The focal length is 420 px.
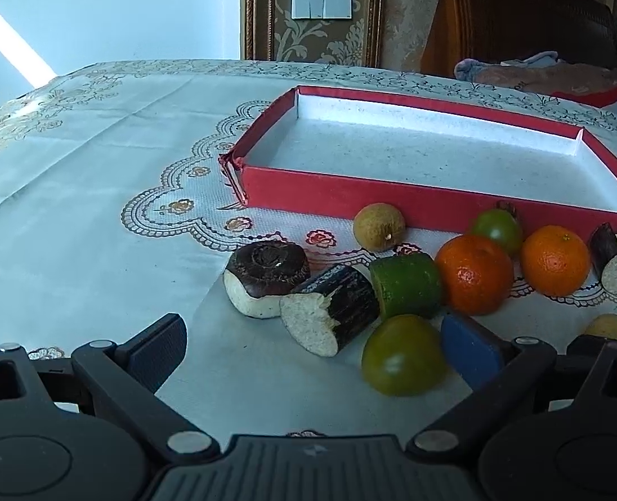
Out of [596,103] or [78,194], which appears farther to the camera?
[596,103]

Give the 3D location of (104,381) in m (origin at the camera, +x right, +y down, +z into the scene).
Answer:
(-0.042, 0.028, 0.078)

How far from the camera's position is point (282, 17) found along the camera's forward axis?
2.874 feet

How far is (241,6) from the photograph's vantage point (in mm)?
809

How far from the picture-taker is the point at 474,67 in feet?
3.646

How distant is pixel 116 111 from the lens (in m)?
0.436

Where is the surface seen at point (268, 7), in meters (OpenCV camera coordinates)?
(-0.094, -0.550, 0.840)

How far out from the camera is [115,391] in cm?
7.4

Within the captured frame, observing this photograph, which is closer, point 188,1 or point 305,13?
point 188,1

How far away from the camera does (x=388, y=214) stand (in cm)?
23.6

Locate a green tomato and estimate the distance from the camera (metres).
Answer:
[402,355], 0.155 metres

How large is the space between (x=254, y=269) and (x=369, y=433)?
91 mm

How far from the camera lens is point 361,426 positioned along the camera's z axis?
0.153 metres

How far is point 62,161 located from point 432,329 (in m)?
0.339

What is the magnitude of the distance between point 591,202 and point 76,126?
20.50 inches

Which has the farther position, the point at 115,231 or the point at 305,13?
the point at 305,13

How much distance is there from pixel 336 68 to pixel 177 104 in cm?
29.8

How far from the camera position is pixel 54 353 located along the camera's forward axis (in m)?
0.165
